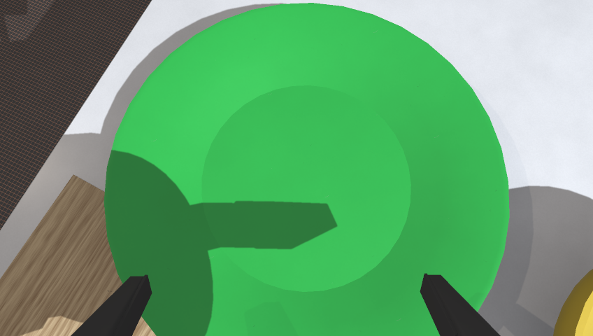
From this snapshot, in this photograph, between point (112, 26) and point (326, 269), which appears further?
point (112, 26)

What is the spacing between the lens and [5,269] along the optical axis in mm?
178

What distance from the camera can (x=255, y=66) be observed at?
196 mm

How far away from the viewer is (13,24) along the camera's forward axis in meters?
1.161

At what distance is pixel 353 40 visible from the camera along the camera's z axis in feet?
0.638

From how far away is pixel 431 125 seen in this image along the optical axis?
0.187 metres

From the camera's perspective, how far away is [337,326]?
0.162m

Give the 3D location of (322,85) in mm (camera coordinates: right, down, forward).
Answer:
(15, -50, 199)

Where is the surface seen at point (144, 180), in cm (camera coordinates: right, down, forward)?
(-8.0, 0.6, 17.4)

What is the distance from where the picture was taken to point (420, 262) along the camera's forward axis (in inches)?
6.71

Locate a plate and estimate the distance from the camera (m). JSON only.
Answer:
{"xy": [305, 180], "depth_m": 0.186}

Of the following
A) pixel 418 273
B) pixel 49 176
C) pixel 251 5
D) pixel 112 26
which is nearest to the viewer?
pixel 418 273

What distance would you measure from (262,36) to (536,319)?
21.5 centimetres

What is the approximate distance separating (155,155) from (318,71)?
10.4cm

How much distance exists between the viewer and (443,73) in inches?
7.31

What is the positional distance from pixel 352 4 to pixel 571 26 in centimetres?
14.3

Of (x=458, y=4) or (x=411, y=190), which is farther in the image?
(x=458, y=4)
